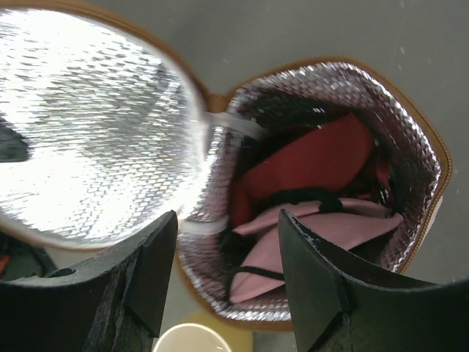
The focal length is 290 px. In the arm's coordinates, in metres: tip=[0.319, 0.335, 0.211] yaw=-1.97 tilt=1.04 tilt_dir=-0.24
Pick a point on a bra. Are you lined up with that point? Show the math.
Bra: at (308, 157)
Where the gripper would land if lowered straight down: (271, 220)
Offset right in the image: about 0.043 m
Offset up in the image: about 0.048 m
Image right, in the arm's axes = (cos(yaw), sin(yaw)) = (cos(-1.97), sin(-1.97)) = (-0.389, -0.921)
Image up, in the arm's axes = (-sin(yaw), cos(yaw)) = (0.921, -0.389)
Move = offset right * image right + offset up * image up = 0.043 * (-0.389, -0.921) + 0.048 * (0.921, -0.389) = (0.027, -0.058) m
New position = tip + move = (0.319, 0.335) + (0.027, -0.058) = (0.346, 0.277) m
Distance to move = sqrt(0.027^2 + (-0.058)^2) = 0.064 m
Lined up (within 0.02 m)? 0.064 >= 0.02, so no
